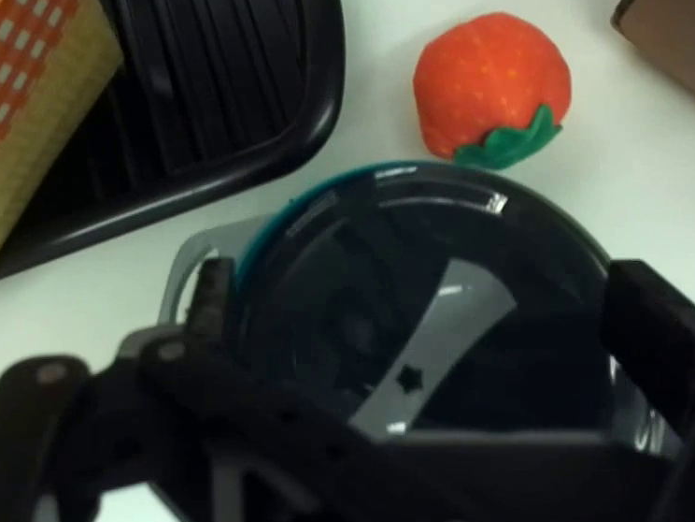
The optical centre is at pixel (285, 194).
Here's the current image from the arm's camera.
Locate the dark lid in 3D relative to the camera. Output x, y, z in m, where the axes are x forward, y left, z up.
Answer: (0.179, -0.027, -0.023)
